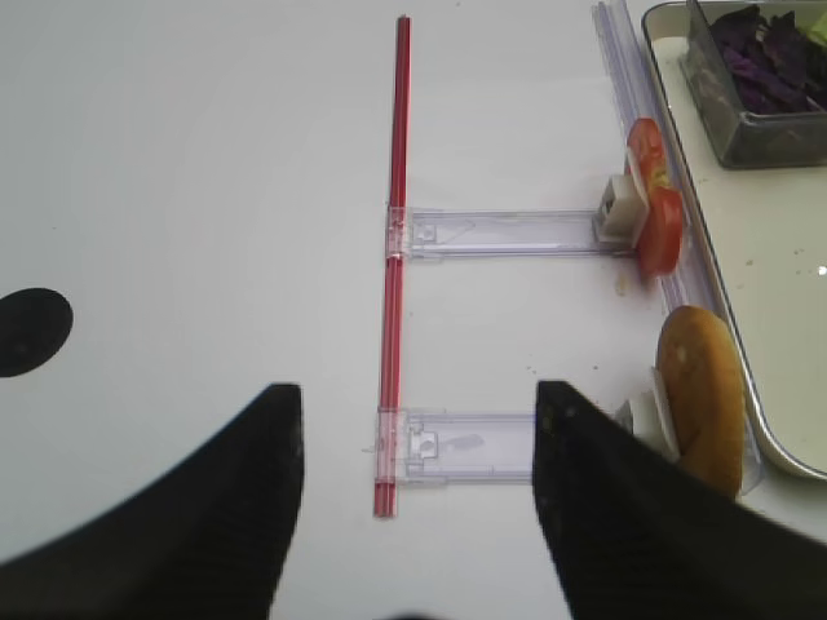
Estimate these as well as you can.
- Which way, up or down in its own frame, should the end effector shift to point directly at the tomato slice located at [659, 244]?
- Down
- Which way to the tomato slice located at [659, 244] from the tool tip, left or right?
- Right
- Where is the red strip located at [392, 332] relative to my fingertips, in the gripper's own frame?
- Left: 12 mm, down: 94 mm and forward: 231 mm
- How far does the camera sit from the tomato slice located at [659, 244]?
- 343 mm
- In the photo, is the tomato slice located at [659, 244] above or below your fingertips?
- Above
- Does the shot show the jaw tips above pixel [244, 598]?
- Yep
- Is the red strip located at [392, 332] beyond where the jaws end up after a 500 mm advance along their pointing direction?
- Nope
